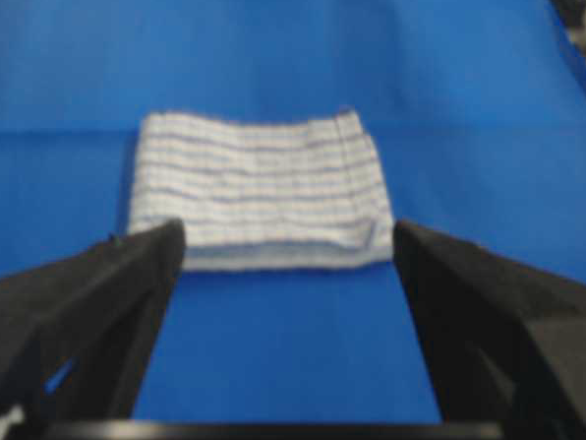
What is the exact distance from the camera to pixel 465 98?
0.574 m

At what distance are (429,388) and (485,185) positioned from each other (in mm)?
188

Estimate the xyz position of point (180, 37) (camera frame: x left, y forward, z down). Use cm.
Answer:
(11.1, 61.4, -18.0)

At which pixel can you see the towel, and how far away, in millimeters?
(261, 192), 476 millimeters

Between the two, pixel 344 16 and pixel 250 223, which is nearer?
pixel 250 223

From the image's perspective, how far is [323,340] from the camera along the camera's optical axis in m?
0.406

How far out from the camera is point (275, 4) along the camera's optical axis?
2.158 feet

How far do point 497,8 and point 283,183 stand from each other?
35.7cm

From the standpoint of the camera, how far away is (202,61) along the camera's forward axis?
1.935 ft

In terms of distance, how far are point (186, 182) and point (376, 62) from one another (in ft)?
0.795

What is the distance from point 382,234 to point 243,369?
5.48 inches

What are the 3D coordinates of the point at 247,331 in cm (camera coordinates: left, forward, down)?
(3.0, 40.8, 7.2)

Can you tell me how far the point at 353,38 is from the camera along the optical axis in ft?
2.050

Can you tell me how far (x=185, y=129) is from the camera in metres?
0.498

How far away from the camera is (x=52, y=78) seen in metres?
0.563

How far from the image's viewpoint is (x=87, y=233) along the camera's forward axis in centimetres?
45.0

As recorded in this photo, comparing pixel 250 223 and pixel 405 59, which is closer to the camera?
pixel 250 223

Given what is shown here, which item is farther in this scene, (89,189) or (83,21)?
(83,21)
